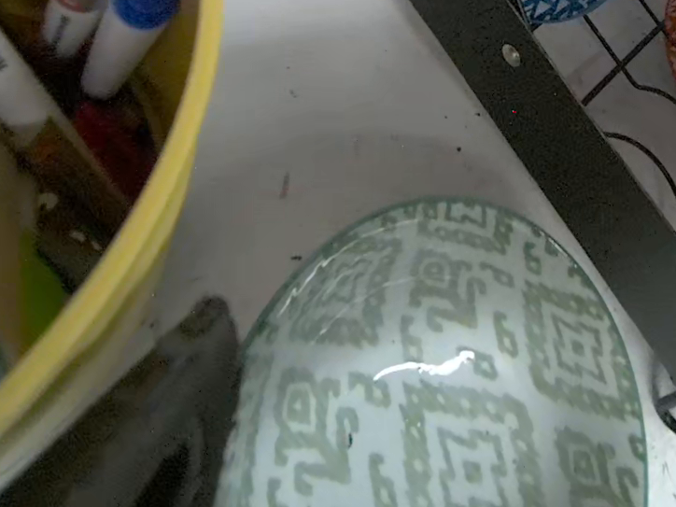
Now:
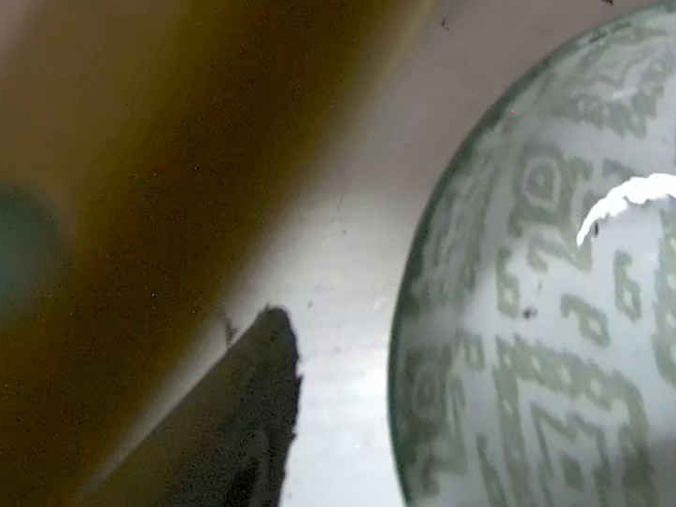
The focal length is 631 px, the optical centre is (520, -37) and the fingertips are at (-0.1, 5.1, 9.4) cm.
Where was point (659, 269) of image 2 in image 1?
[406, 458]
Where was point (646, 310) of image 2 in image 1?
[400, 500]
